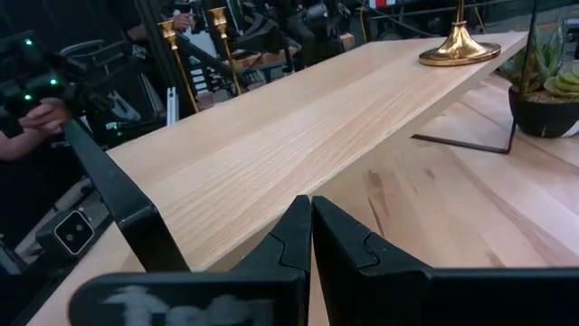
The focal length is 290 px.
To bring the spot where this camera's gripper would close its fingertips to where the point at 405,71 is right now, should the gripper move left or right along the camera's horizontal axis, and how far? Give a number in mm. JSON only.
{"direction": "right", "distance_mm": 96}

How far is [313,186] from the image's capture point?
0.452 ft

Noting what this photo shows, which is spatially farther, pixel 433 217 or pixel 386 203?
pixel 386 203

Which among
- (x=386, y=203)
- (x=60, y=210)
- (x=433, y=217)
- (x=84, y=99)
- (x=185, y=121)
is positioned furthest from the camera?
(x=60, y=210)

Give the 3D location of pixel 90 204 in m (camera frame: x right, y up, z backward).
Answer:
(-1.559, -0.333, -2.304)

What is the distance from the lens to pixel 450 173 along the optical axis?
0.37 meters

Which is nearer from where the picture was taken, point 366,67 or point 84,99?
point 366,67

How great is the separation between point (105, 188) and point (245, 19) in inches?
21.17

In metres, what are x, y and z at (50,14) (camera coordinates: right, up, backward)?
(-1.921, 1.182, -2.361)

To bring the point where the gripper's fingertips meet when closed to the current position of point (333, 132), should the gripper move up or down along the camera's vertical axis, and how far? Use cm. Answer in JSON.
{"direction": "up", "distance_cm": 3.7}

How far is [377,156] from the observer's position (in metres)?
0.16

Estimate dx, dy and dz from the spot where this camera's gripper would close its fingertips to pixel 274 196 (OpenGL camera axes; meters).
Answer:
(-0.017, 0.003, -0.028)

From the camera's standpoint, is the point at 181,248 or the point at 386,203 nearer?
the point at 181,248

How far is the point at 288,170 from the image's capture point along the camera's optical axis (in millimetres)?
155

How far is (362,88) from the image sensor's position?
0.828ft

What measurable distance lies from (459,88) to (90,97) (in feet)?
2.63

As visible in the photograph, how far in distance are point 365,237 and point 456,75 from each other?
215mm

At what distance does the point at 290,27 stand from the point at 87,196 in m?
2.63

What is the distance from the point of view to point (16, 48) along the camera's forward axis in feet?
1.87

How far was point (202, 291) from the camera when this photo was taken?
3.4cm

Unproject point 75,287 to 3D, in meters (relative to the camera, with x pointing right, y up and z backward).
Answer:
(-0.238, -0.140, -0.327)

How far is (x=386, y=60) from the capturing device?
0.32m

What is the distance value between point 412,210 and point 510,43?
0.19 m

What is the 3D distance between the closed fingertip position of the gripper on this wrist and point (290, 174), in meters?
0.04

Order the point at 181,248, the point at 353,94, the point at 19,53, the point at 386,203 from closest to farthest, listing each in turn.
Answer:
the point at 181,248 < the point at 353,94 < the point at 386,203 < the point at 19,53

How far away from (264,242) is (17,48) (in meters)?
0.76

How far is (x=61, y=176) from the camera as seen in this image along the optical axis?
250.5 centimetres
